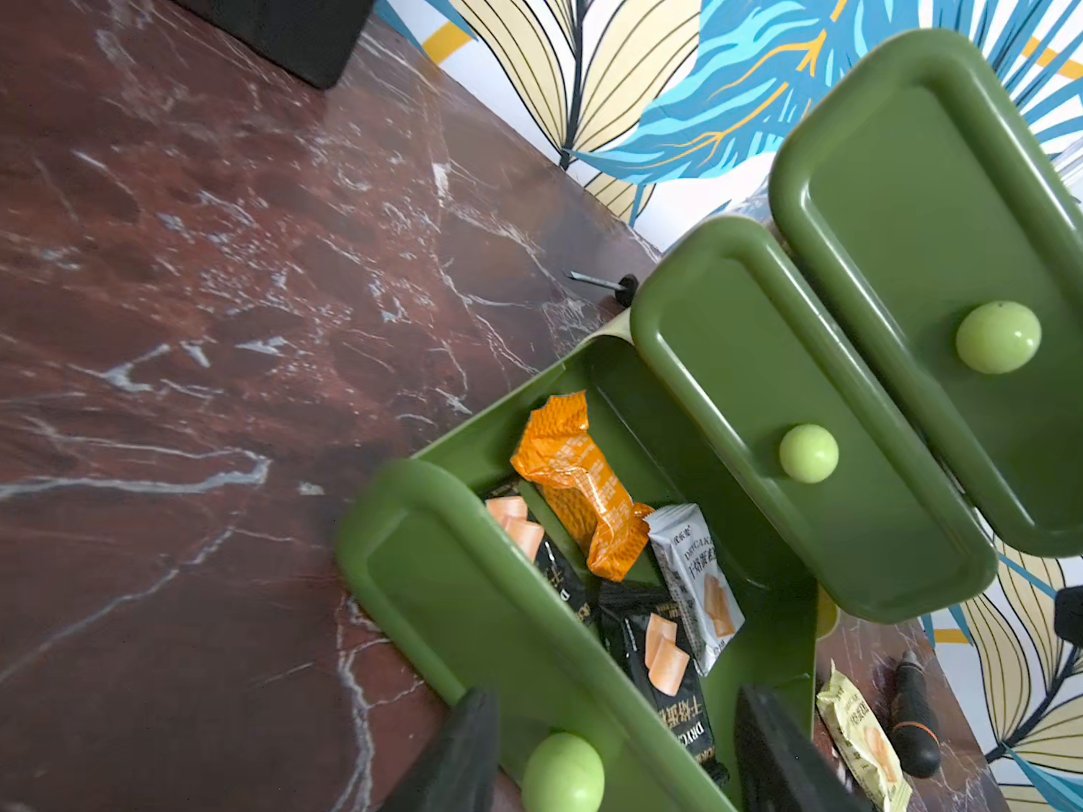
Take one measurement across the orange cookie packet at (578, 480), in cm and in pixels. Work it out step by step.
Actual size ≈ 8.4 cm
Opposite edges: (537, 409), (629, 568)
Apparent size = √((629 - 537)² + (568 - 409)²) = 184 px
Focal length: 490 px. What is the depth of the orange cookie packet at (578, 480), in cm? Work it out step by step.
Depth = focal length × actual size / apparent size = 490 × 8.4 / 184 = 22.4 cm
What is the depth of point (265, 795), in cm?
12.5
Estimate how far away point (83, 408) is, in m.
0.14
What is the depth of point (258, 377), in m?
0.18
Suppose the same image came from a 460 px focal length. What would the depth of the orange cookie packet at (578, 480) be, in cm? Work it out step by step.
Depth = focal length × actual size / apparent size = 460 × 8.4 / 184 = 21.0 cm
